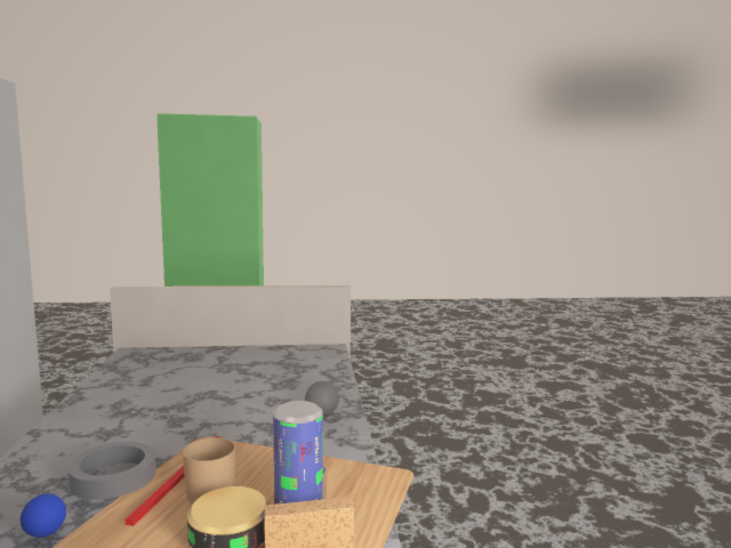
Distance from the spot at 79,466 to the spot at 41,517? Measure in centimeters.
12.0 cm
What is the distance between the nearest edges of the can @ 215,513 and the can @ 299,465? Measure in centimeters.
0.6 cm
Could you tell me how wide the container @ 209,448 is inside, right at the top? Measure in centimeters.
5.8 cm
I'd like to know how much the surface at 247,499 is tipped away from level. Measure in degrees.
0°
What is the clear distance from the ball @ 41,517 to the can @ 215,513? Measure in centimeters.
13.3 cm
